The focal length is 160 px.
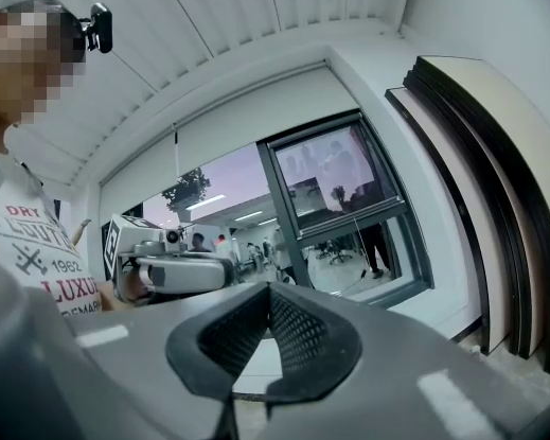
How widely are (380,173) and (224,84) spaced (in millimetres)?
1573

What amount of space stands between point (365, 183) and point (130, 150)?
2.495m

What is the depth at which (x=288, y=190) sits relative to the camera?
3.809ft

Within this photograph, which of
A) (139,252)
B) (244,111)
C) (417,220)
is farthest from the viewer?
(244,111)

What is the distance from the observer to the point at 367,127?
3.454ft

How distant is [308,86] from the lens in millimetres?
1133

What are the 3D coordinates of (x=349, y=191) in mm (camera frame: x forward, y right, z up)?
(1093, 540, 202)

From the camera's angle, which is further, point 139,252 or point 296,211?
point 296,211

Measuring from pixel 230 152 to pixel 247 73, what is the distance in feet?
2.620

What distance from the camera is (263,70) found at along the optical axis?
1.112m

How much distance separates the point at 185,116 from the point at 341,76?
154.8cm

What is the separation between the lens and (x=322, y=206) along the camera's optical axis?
1118 millimetres

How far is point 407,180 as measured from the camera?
35.49 inches

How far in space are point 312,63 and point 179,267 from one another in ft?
6.113

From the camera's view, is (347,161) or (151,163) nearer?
(347,161)

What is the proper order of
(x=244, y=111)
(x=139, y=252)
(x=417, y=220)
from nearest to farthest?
(x=139, y=252), (x=417, y=220), (x=244, y=111)

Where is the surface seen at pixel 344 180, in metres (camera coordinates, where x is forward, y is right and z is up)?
(1.105, 0.517, 0.283)

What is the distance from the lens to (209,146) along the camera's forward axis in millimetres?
1248

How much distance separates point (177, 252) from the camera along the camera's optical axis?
0.197 meters

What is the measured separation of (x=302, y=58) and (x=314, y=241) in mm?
1622

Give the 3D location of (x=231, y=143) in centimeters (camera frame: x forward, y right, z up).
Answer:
(120.6, -35.9, 62.9)

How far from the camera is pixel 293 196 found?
1.161m

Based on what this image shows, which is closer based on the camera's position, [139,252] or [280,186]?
[139,252]
